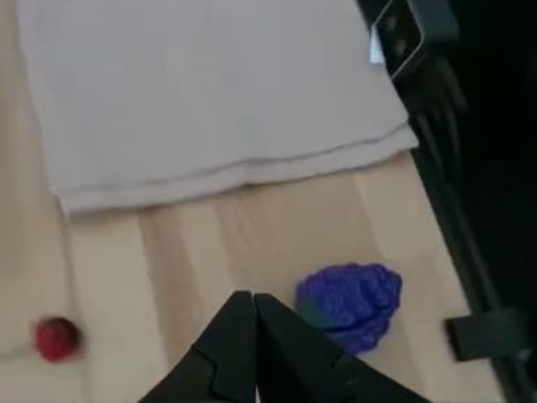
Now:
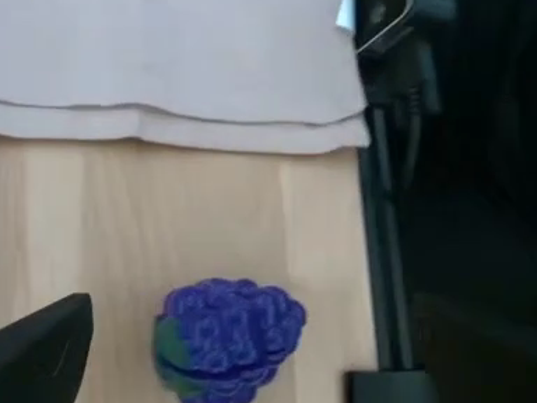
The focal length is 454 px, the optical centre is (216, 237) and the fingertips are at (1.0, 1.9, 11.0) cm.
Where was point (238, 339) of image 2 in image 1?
[356, 301]
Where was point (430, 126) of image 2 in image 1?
[462, 118]
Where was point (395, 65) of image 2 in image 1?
[423, 79]
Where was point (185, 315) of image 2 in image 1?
[315, 293]
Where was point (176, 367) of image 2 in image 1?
[320, 327]
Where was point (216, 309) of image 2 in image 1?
[336, 284]
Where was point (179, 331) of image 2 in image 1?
[314, 304]
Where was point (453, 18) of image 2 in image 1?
[458, 37]
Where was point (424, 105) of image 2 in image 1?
[454, 103]
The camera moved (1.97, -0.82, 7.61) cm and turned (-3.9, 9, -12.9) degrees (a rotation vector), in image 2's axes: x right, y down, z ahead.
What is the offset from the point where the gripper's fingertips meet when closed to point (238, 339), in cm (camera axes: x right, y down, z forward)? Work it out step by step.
In image 1: (356, 301)
Lens distortion: small
Without the rotation = (356, 301) rotated by (3.9, -9, 12.9) degrees = (267, 289)
Disparity in y = 289 − 339 = -50 px
Pixels from centre = 289 − 237 = 52 px
Depth = (focal length × move down − pixels from centre × move ahead) / disparity = (454 × (-0.82) − 52 × 7.61) / (-50) = (-372.28 − 395.72) / (-50) = -768 / (-50) = 15.4 cm
Right of the camera = (x − centre x) × depth / focal length = (238 − 216) × 15.4 / 454 = 0.7 cm
Down from the camera = (y − centre y) × depth / focal length = (339 − 237) × 15.4 / 454 = 3.5 cm
Offset = (right, down, depth) − fingertips = (0.7, 3.5, 15.4) − (1.0, 1.9, 11.0) = (-0.3, 1.6, 4.4) cm
Is that point where the fingertips would close? no
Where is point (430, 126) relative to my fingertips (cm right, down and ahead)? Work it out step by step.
In image 1: (462, 118)
Lens distortion: small, but the parallax is too slight for a reliable depth
Depth ≈ 21.8 cm
Right of the camera = (x − centre x) × depth / focal length = (430 − 216) × 21.8 / 454 = 10.3 cm
Down from the camera = (y − centre y) × depth / focal length = (126 − 237) × 21.8 / 454 = -5.3 cm
Offset = (right, down, depth) − fingertips = (10.3, -5.3, 21.8) − (1.0, 1.9, 11.0) = (9.3, -7.2, 10.8) cm
Is that point where the fingertips would close? no
